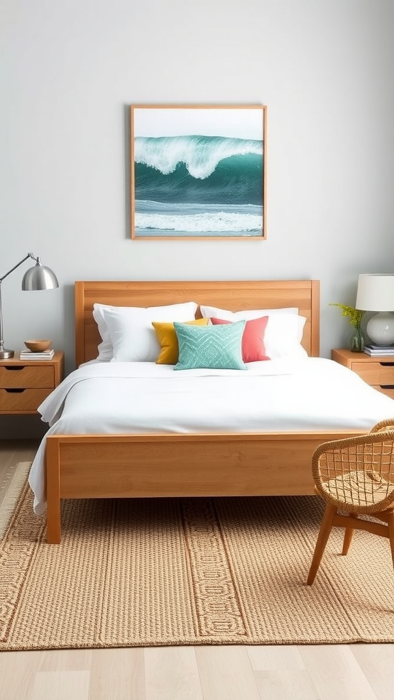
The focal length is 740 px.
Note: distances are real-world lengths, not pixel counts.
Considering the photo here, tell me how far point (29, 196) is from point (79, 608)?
286cm

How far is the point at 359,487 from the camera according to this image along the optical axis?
2523 mm

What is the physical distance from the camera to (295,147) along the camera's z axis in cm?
463

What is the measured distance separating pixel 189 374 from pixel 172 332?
0.49 meters

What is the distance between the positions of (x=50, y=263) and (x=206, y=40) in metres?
1.66

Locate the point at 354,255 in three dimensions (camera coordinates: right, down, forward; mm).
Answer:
(1006, -604, 4750)

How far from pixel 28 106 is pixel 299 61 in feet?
5.51

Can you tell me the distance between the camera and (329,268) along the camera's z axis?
4742mm

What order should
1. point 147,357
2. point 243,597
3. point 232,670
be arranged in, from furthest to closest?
1. point 147,357
2. point 243,597
3. point 232,670

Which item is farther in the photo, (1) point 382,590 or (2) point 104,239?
(2) point 104,239

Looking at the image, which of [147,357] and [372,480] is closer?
[372,480]

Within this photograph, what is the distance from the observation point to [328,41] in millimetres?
4559

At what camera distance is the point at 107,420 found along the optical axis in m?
3.00

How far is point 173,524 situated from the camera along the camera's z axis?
321 cm

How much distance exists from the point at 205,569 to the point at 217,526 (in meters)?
0.46

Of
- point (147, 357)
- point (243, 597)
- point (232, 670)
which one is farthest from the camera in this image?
point (147, 357)

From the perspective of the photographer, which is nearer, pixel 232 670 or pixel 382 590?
pixel 232 670

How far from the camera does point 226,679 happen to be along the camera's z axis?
205 centimetres

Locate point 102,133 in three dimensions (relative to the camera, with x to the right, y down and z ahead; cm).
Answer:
(-58, -133, 456)

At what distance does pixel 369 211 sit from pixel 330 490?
8.78 ft

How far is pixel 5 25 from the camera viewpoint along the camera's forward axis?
444 cm

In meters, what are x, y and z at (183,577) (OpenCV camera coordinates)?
(-0.05, 0.82, 2.67)

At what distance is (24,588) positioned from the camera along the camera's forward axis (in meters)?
2.58
